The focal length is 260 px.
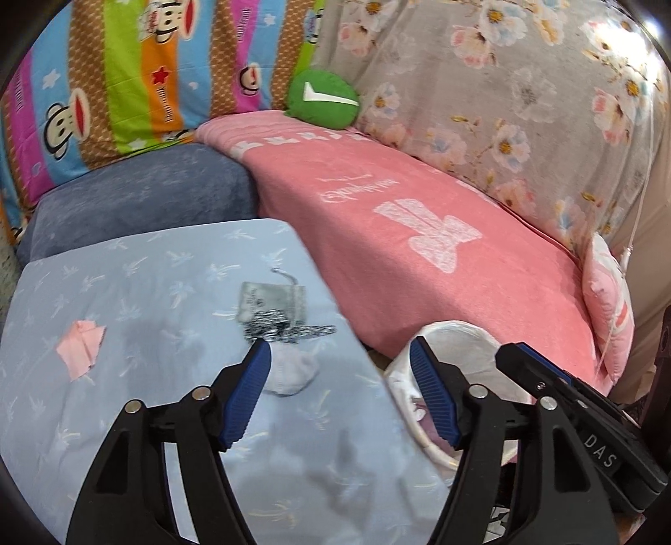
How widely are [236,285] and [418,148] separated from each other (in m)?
0.97

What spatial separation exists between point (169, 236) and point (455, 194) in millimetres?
814

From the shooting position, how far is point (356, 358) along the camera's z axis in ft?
1.08

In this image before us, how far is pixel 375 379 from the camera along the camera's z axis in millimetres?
312

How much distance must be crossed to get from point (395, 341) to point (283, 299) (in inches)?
10.20

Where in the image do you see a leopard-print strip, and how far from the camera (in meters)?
(289, 330), 0.308 meters

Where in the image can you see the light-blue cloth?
[84, 412]

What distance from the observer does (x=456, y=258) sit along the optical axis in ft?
1.62

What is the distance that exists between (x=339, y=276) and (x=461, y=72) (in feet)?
2.91

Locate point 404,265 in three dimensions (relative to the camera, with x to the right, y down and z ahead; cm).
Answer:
(11.4, -1.6, 45.5)

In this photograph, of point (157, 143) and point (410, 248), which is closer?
point (410, 248)

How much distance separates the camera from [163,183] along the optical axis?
1.815 feet

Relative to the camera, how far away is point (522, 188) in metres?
0.75

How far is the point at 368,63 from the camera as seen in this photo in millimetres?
889

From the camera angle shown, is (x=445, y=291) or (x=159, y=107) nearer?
(x=445, y=291)

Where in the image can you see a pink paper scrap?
(82, 348)

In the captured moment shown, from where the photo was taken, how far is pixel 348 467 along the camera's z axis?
0.22 metres

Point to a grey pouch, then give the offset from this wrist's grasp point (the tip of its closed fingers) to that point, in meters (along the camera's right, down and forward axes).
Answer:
(268, 300), offset (-0.105, 0.003, 0.232)

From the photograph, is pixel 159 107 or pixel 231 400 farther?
pixel 159 107

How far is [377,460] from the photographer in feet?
0.76

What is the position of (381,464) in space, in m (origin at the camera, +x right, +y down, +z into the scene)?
(0.044, 0.213, 0.229)
